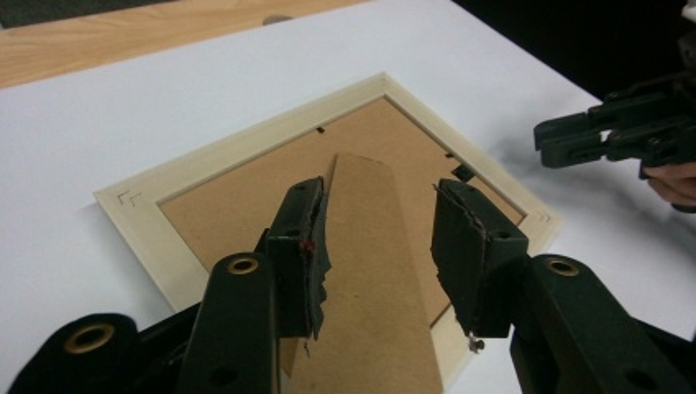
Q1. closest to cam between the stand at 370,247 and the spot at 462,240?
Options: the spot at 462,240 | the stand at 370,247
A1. the spot at 462,240

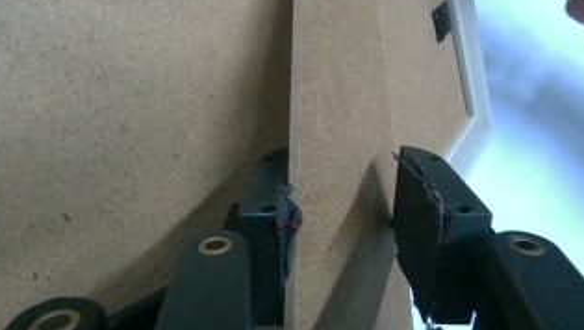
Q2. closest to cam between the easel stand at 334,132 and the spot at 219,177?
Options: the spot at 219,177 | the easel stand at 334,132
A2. the easel stand at 334,132

